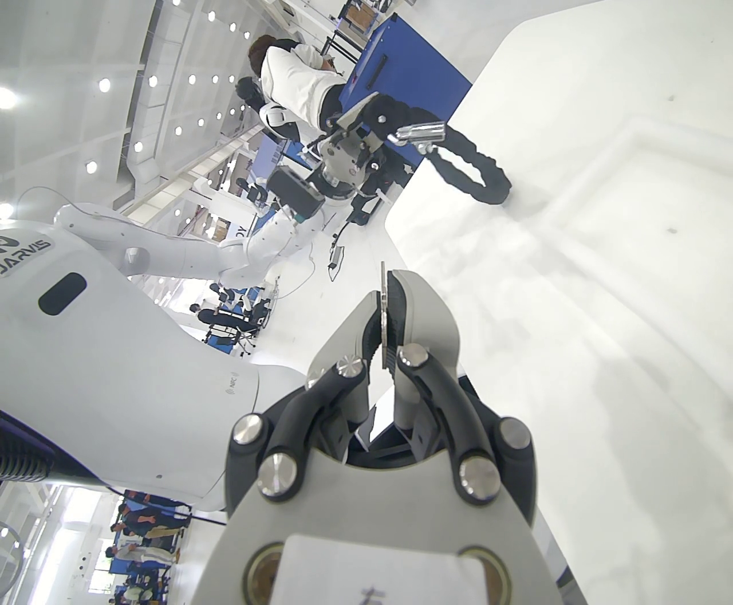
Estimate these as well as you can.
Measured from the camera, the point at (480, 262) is 1.4 feet away.
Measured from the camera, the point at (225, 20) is 14.5 feet away.
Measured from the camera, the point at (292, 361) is 9.2 feet away.
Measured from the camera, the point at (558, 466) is 0.8 feet away.
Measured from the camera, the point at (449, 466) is 0.2 feet away.
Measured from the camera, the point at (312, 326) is 9.2 feet away.
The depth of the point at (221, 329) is 12.9 feet.
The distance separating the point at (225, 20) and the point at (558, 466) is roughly 23.1 feet.
